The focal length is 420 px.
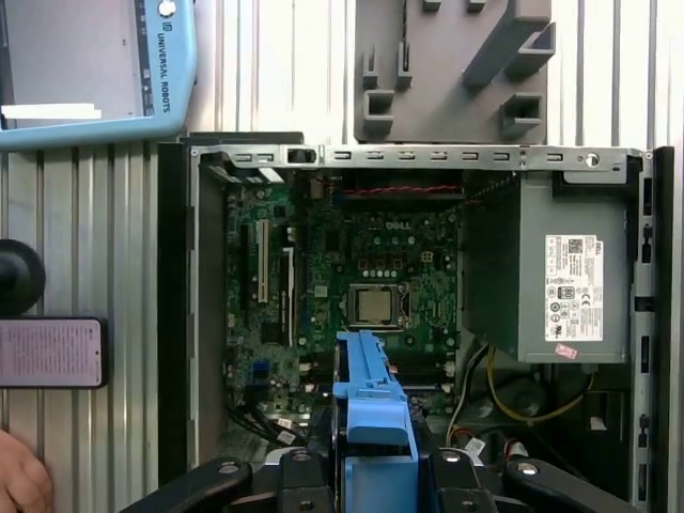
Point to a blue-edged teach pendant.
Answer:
(97, 76)

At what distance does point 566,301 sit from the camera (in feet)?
1.004

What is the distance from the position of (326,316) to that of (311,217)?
0.349ft

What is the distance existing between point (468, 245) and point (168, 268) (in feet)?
0.959

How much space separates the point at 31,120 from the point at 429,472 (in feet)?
1.700

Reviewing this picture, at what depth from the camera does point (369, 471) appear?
117 millimetres

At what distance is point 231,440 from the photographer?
16.85 inches

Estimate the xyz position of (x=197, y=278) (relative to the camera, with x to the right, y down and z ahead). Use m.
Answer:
(-0.102, 0.012, 0.297)

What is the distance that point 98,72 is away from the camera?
0.430 meters

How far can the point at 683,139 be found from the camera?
460mm

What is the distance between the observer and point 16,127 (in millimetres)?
437

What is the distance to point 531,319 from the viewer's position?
0.307 meters

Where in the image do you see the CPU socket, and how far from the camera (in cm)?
[377, 306], 44.3 cm

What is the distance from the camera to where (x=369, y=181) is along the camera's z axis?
0.306 metres

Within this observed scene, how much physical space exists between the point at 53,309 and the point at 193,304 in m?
0.278

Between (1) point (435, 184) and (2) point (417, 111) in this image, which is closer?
(1) point (435, 184)

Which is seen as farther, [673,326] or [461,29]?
[461,29]

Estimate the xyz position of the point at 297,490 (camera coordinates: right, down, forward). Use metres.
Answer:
(-0.010, 0.051, 0.093)

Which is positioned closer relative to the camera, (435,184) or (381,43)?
(435,184)
